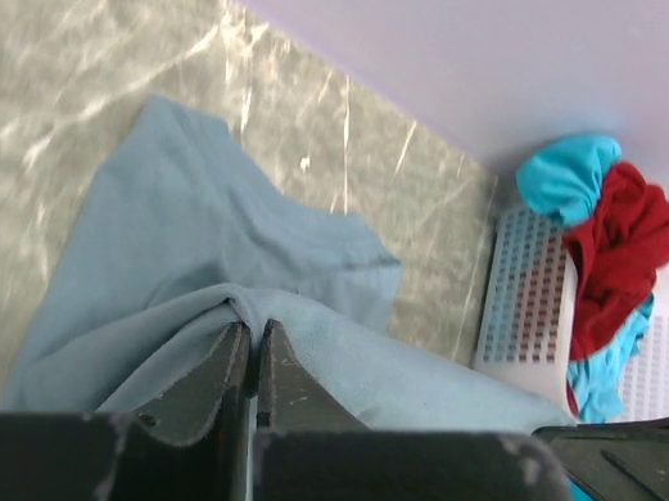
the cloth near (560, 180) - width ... 7 centimeters
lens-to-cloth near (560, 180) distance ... 45 centimeters
